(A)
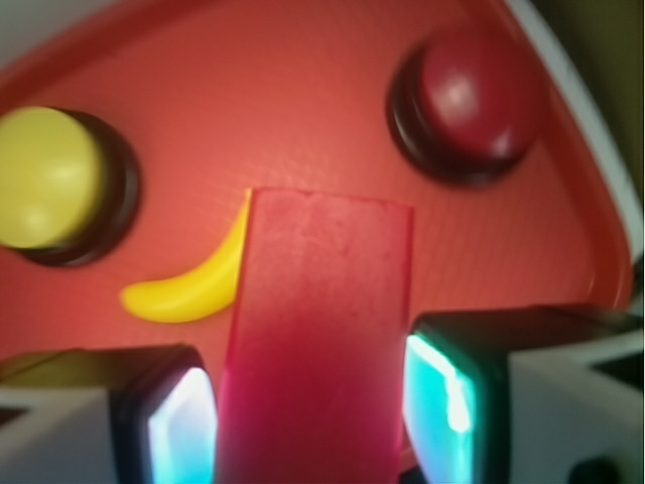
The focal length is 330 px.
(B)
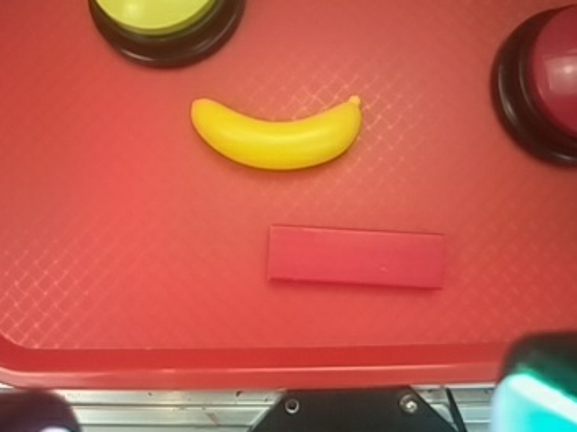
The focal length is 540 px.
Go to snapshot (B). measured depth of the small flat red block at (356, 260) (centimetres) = 28.3
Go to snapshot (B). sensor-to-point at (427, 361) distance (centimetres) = 27.5
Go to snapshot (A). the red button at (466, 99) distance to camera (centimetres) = 16.4
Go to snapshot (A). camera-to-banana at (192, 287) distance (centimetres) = 16.5
